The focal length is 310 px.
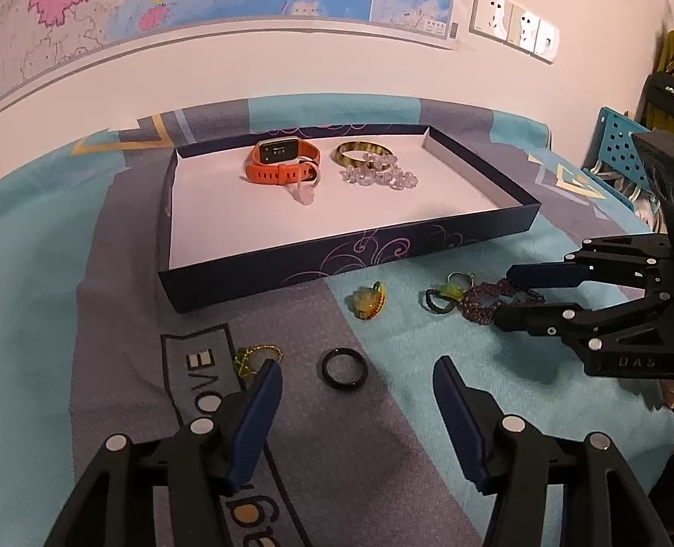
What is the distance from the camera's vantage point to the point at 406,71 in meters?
0.386

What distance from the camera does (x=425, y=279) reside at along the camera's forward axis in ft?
0.641

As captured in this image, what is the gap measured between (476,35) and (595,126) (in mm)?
573

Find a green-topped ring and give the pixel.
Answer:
[440, 296]

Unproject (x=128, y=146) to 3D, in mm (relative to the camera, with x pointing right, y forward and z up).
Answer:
(-258, 299, 156)

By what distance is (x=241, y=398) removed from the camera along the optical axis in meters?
0.089

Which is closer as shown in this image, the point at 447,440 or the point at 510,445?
the point at 510,445

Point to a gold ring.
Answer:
(254, 355)

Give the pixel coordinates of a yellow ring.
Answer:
(368, 302)

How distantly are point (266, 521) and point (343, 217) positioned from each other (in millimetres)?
201

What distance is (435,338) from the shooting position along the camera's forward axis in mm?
163

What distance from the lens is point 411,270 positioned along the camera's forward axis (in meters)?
0.200

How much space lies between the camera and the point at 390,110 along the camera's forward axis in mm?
404

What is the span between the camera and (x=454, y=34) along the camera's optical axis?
356 millimetres

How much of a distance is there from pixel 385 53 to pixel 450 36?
119mm

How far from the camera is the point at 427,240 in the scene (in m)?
0.201

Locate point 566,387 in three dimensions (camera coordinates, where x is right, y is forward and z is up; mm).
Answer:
(134, 139, -67)

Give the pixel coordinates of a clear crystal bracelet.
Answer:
[380, 176]

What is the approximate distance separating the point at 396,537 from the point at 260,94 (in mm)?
438

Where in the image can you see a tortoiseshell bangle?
(362, 147)

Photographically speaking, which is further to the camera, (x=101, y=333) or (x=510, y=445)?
(x=101, y=333)

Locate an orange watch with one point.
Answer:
(280, 161)

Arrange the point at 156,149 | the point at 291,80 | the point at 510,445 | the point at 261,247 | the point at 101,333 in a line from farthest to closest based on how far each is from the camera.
the point at 291,80 → the point at 156,149 → the point at 261,247 → the point at 101,333 → the point at 510,445
